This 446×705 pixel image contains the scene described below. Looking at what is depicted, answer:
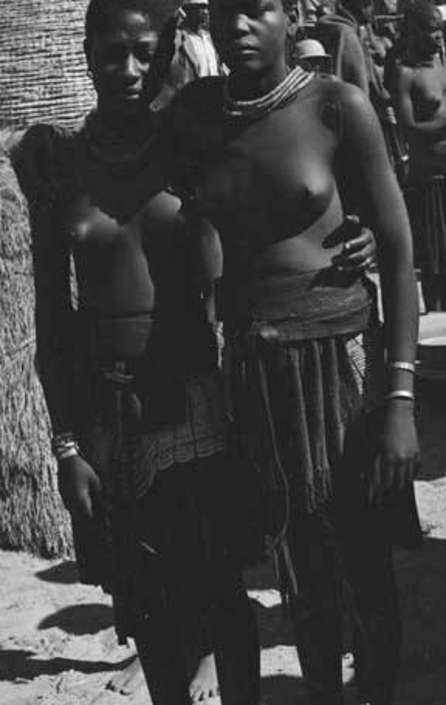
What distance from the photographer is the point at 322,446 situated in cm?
234

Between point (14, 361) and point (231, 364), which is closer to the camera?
point (231, 364)

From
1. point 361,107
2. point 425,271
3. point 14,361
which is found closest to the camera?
point 361,107

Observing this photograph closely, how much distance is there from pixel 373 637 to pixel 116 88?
1.34m

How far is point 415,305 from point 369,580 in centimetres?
62

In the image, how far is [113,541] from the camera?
8.28ft

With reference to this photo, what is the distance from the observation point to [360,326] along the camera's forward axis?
7.63ft

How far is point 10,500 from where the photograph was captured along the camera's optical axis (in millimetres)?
4288

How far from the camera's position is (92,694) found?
129 inches

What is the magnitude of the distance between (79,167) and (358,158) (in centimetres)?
62

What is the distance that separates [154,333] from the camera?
94.4 inches

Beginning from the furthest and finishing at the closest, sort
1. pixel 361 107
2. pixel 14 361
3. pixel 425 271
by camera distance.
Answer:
1. pixel 425 271
2. pixel 14 361
3. pixel 361 107

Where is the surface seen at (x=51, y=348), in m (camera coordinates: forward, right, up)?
(2.45, -0.39, 0.01)

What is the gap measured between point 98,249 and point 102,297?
4.2 inches

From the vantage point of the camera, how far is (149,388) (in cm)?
242

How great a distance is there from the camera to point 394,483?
227cm

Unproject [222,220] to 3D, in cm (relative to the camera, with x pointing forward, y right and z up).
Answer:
(231, 0, 28)

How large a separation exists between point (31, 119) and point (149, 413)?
24.2 ft

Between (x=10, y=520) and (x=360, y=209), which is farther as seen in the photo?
(x=10, y=520)

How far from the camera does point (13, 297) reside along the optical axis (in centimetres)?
423

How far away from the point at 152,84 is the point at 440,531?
8.29 ft

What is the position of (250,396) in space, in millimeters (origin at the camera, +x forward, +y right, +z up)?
(2356, 59, -96)

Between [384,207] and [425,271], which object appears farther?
[425,271]
